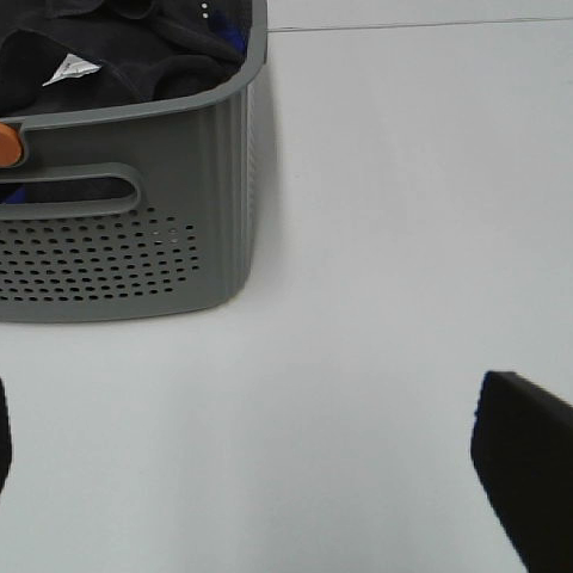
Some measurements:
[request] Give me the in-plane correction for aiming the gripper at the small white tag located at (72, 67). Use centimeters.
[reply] left by 11.5; up by 5.1
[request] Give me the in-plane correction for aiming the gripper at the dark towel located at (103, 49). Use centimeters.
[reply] left by 10.5; up by 6.2
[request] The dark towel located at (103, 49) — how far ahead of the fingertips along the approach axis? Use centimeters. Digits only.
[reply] 39.8
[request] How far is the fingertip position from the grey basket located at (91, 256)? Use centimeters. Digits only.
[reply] 26.6
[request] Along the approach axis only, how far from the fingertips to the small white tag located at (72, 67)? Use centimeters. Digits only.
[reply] 34.0
